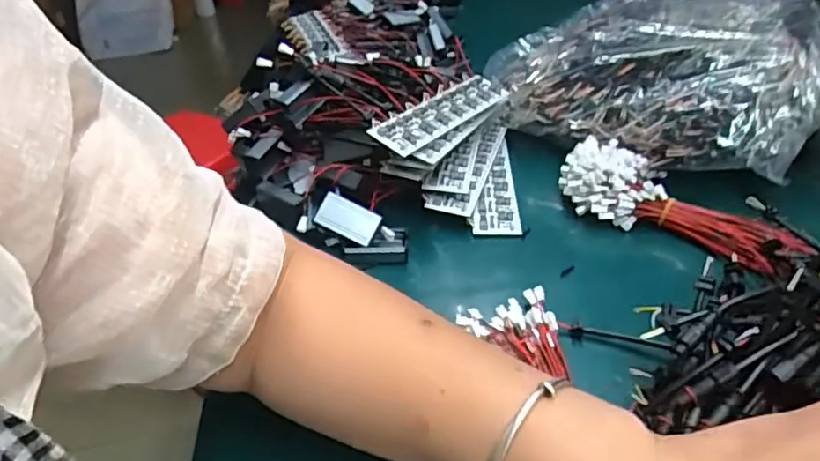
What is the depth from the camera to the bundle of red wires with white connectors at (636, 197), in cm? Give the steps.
Opposite edges: (564, 159), (785, 274)
Actual size across the view ≈ 20.7 cm
Size in pixels = sqrt((785 - 564)^2 + (274 - 159)^2) = 249 px
Focal length ≈ 580 px
Depth = focal length * actual size / size in pixels = 580 * 20.7 / 249 = 48.2 cm
